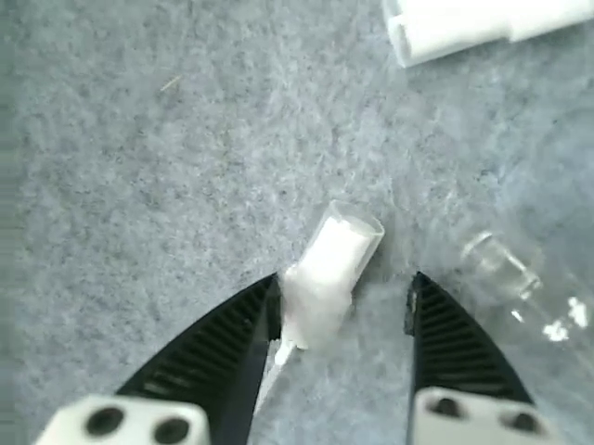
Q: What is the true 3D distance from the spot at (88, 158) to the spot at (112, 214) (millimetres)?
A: 19 millimetres
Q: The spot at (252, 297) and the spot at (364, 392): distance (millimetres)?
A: 65 millimetres
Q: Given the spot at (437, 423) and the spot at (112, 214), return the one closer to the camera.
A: the spot at (437, 423)
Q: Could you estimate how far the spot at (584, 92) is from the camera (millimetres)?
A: 107 millimetres
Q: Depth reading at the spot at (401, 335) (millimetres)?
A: 141 millimetres
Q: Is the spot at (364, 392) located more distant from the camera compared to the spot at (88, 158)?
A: yes
